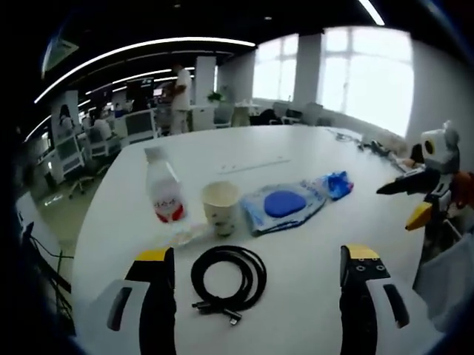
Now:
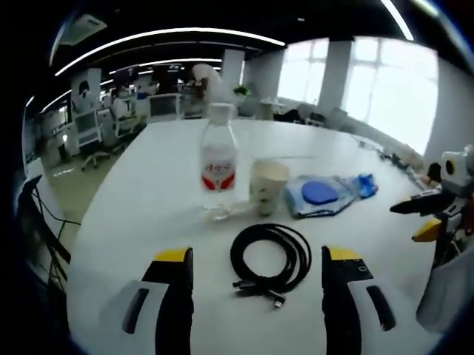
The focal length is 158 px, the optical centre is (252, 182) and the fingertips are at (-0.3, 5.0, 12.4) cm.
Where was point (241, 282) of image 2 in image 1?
[199, 303]
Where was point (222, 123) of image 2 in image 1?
[160, 161]
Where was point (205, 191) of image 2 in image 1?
[161, 223]
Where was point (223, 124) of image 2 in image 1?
[161, 161]
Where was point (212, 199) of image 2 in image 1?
[170, 229]
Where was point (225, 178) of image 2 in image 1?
[174, 211]
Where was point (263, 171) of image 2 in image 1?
[211, 197]
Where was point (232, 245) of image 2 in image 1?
[192, 269]
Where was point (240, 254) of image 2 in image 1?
[201, 276]
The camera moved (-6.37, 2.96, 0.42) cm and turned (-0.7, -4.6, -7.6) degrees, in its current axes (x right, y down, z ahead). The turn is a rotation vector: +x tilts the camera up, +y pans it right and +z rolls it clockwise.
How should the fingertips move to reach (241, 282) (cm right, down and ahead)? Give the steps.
In image 1: (199, 303)
Lens distortion: too large to triangulate
Estimated depth ≈ 14.9 cm
Right of the camera ≈ -1.2 cm
Down from the camera ≈ 11.2 cm
Offset = (right, down, depth) − fingertips = (-1.2, 11.2, 14.9) − (-0.3, 5.0, 12.4) = (-0.9, 6.2, 2.5) cm
Between the fingers? no
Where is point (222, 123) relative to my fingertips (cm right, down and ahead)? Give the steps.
In image 1: (160, 161)
Lens distortion: too large to triangulate
Estimated depth ≈ 17.9 cm
Right of the camera ≈ -3.7 cm
Down from the camera ≈ -7.1 cm
Offset = (right, down, depth) − fingertips = (-3.7, -7.1, 17.9) − (-0.3, 5.0, 12.4) = (-3.4, -12.1, 5.5) cm
Between the fingers? no
